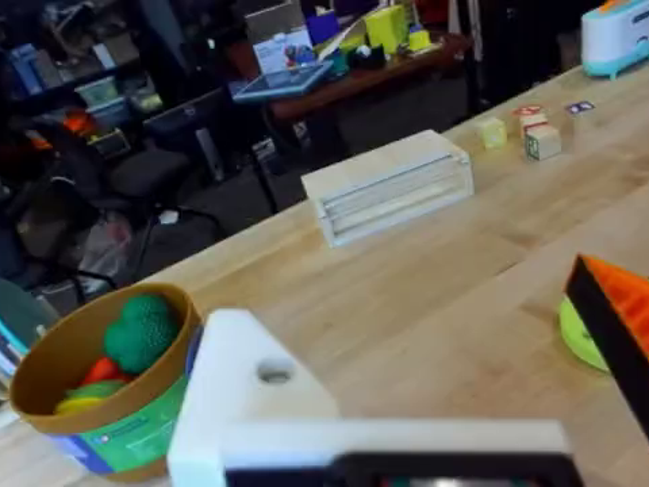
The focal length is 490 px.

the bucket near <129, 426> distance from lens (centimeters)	34
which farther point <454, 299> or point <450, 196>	point <450, 196>
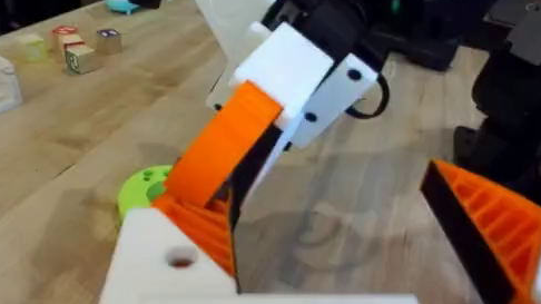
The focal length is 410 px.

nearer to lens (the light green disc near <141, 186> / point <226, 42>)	point <226, 42>
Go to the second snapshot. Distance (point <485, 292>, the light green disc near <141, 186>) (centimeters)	30
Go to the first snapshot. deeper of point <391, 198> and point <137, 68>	point <137, 68>
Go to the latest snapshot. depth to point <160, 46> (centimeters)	68
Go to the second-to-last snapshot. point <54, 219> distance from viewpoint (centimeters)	268
